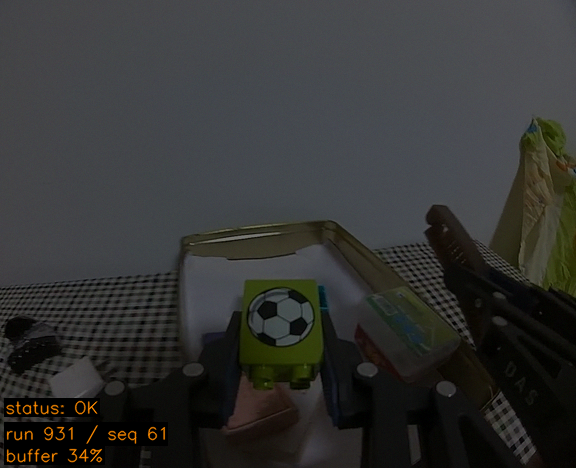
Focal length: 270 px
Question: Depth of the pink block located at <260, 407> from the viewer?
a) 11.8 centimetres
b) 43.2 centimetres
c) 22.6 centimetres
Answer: a

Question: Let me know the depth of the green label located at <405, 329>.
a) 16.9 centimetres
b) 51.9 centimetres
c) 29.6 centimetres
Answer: a

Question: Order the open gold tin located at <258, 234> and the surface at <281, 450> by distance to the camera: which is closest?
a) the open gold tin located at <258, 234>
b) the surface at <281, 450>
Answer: b

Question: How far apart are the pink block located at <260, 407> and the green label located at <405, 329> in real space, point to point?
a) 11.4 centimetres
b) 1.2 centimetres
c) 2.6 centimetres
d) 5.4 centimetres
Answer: a

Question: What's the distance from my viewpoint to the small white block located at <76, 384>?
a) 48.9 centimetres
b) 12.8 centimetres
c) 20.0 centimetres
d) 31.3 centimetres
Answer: b

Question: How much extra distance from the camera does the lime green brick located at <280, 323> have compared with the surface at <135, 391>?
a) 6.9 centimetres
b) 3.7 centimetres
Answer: b

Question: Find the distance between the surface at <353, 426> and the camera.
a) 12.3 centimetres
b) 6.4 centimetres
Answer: b

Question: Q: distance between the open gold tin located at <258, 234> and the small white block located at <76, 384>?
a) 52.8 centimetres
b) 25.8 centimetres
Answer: b

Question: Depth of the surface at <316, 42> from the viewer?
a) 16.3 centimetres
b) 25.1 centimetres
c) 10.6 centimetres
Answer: b

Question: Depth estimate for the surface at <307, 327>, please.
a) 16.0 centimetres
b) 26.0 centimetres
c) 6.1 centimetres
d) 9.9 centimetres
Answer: d

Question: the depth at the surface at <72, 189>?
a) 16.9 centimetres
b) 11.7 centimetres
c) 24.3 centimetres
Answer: c

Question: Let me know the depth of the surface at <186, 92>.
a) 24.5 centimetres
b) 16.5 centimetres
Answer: a

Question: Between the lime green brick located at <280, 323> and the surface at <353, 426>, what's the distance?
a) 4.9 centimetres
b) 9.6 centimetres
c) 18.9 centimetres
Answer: a

